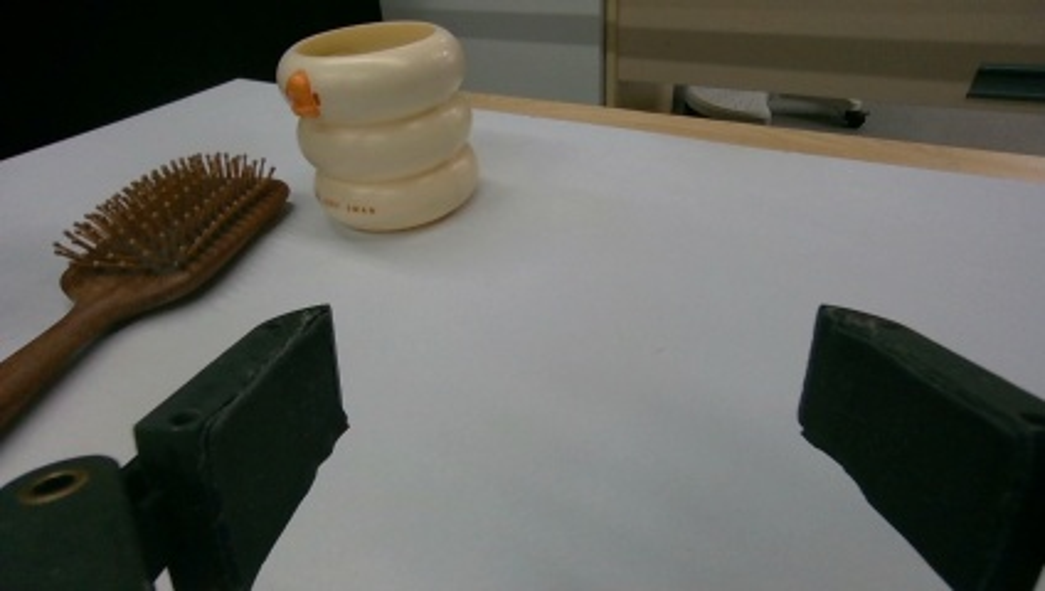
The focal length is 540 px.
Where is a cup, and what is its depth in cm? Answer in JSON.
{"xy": [368, 77], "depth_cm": 26.0}
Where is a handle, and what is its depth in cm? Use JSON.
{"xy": [33, 365], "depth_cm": 23.1}
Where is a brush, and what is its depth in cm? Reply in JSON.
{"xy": [161, 237], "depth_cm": 28.1}
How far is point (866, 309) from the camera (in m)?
0.23
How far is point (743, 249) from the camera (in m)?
0.28
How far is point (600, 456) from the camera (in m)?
0.18
